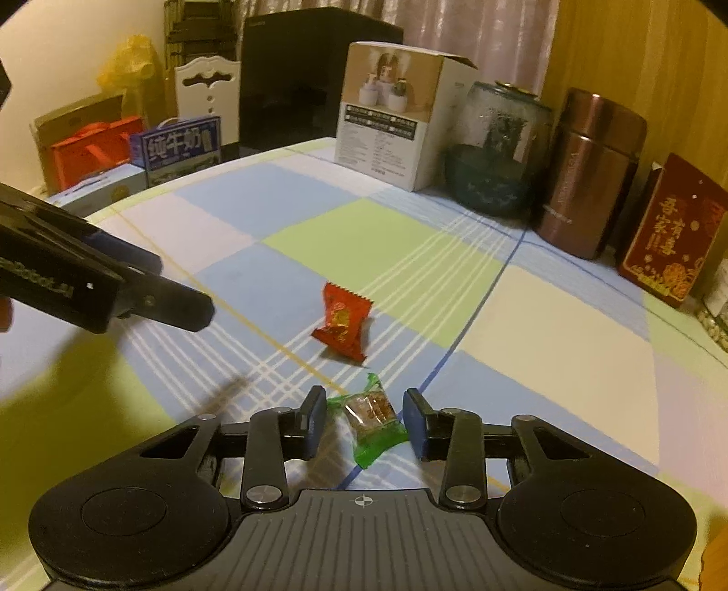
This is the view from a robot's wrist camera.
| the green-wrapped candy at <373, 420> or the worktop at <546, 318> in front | The green-wrapped candy. |
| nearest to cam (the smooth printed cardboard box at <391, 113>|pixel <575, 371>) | Pixel <575, 371>. |
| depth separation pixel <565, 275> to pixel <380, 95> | 5.0 cm. |
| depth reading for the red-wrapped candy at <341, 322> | 19.8 cm. |
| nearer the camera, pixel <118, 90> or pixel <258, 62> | Pixel <258, 62>. |
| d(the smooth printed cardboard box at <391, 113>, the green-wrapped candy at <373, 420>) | 36.4 cm. |
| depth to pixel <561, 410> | 17.7 cm. |
